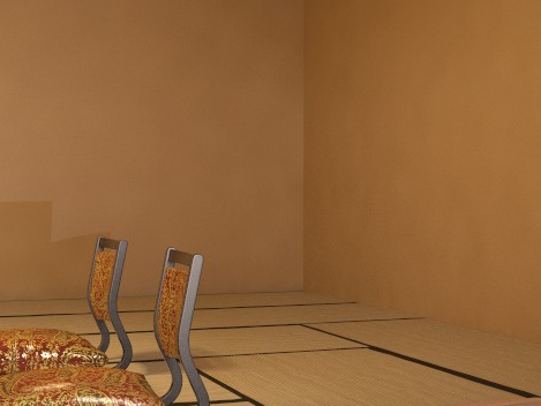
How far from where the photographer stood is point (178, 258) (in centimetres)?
336

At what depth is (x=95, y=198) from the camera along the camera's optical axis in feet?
24.2

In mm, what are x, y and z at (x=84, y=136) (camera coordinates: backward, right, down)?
(-7337, -1318, -471)

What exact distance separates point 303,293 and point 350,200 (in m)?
0.97

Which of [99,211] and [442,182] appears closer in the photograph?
[442,182]

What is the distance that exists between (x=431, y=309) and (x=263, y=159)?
7.43 ft

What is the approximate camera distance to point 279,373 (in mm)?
4169

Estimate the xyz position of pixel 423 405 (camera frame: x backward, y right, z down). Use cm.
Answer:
(-351, 53, 70)

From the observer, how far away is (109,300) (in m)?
4.07

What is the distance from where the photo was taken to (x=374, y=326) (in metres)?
5.67

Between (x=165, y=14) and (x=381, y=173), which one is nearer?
(x=381, y=173)

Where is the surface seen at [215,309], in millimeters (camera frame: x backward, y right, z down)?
(-6576, -353, 685)

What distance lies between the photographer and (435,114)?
5986 mm

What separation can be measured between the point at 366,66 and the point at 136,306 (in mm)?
2215

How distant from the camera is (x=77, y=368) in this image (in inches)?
130

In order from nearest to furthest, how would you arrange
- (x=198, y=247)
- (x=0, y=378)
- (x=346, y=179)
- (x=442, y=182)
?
(x=0, y=378)
(x=442, y=182)
(x=346, y=179)
(x=198, y=247)

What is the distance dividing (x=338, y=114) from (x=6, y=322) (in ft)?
9.06

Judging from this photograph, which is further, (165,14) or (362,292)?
(165,14)

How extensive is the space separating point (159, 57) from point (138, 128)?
0.55 meters

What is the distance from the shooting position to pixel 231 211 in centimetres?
772

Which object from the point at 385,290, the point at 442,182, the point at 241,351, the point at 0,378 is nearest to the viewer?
the point at 0,378

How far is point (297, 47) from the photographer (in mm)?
7895

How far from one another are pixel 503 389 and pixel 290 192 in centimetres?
422
